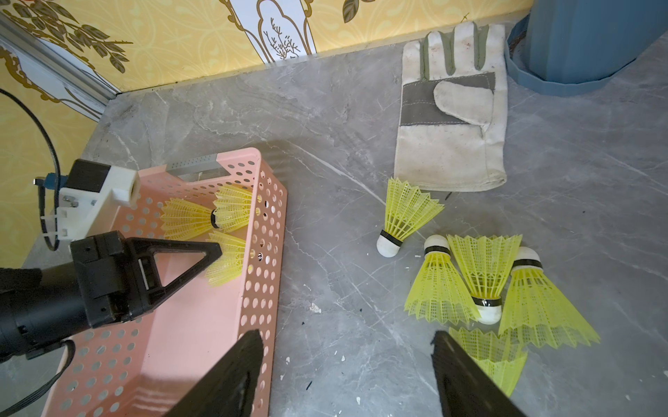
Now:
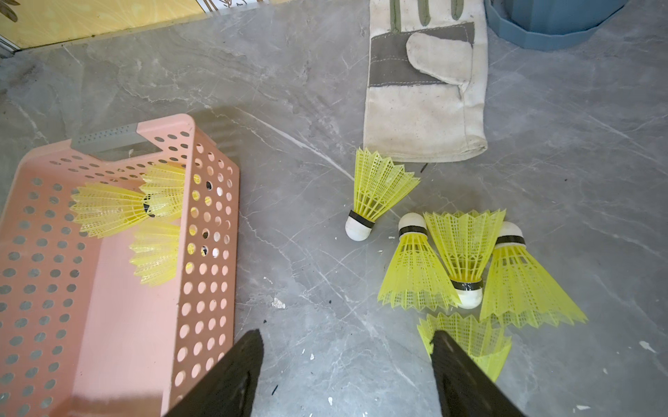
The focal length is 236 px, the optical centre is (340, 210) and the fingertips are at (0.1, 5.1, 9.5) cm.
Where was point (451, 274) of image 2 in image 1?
[472, 291]
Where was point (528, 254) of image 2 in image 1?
[544, 277]
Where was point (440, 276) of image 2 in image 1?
[461, 292]
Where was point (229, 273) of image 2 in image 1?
[275, 278]
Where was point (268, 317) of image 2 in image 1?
[306, 319]
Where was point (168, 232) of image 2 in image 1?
[230, 241]
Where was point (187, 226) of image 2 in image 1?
[251, 235]
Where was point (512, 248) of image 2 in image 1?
[529, 271]
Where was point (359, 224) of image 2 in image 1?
[389, 242]
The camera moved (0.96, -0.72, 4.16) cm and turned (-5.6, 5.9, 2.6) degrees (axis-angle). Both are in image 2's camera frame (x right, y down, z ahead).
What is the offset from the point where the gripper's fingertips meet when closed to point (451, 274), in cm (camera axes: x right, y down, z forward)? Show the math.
Match in image 1: (472, 291)
Lens distortion: small, but non-square pixels can throw off triangulation
Depth ≈ 20.5 cm
Right of the camera ≈ 9.6 cm
Down from the camera ≈ 5.2 cm
Offset = (right, down, depth) − fingertips = (9.6, 5.2, 20.5) − (0.1, 5.1, 9.5) = (9.5, 0.1, 11.0) cm
Between the fingers? no
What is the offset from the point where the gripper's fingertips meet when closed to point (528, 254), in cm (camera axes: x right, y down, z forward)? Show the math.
Match in image 1: (544, 277)
Lens distortion: small
With the camera's turn undone = (544, 277) rotated by (5.6, -5.9, -2.6) degrees = (503, 241)
Parallax in x = 503 − 528 = -25 px
Pixels from centre = 503 − 340 = 163 px
Depth = (focal length × move right − pixels from centre × move ahead) ÷ parallax = (236 × 0.96 − 163 × 4.16) ÷ (-25) = (226.56 − 678.08) ÷ (-25) = -451.52 ÷ (-25) = 18.1 cm
Right of the camera ≈ 14.4 cm
Down from the camera ≈ 3.2 cm
Offset = (right, down, depth) − fingertips = (14.4, 3.2, 18.1) − (0.1, 5.1, 9.5) = (14.3, -1.9, 8.6) cm
Between the fingers? no
